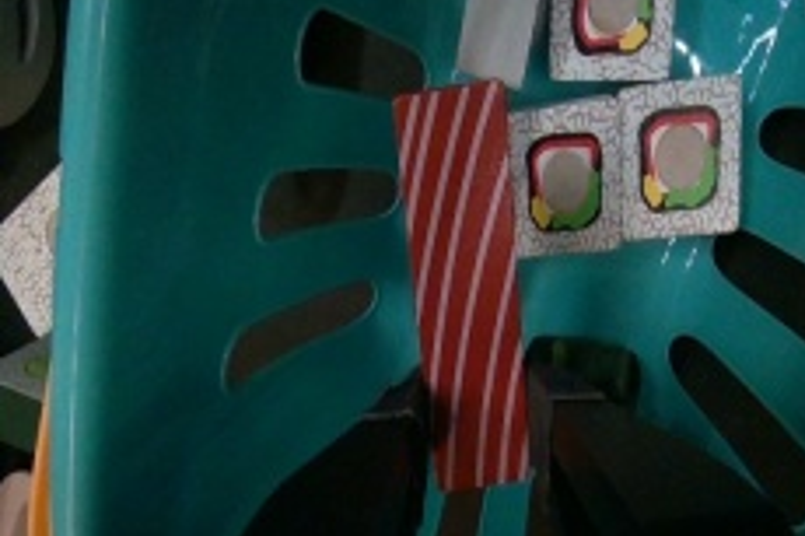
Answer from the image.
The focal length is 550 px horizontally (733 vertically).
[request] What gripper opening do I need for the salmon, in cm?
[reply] 2.3 cm.
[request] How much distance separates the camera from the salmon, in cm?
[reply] 12.6 cm.
